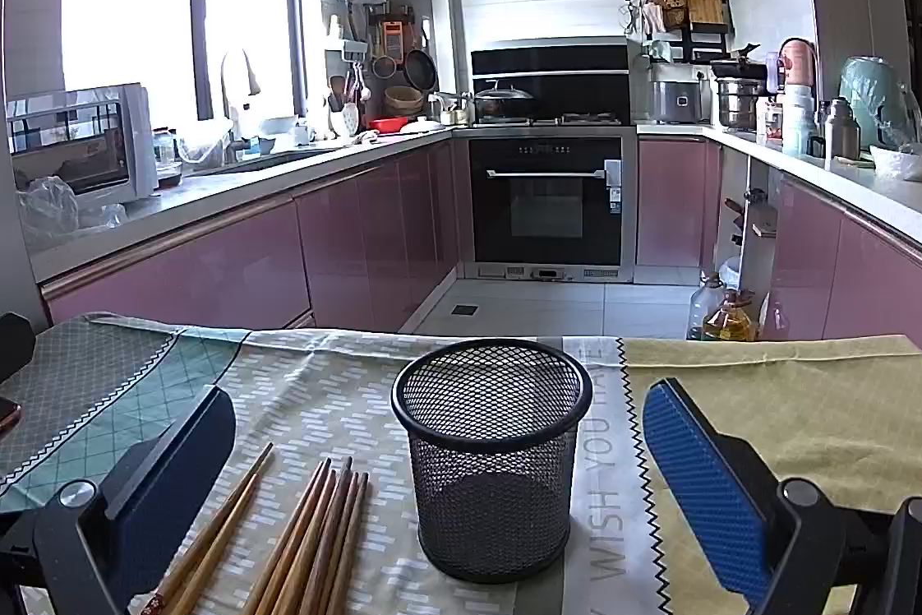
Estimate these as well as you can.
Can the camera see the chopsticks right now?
yes

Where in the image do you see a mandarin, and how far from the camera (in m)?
no mandarin in this image

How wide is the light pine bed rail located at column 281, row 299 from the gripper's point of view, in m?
light pine bed rail not found

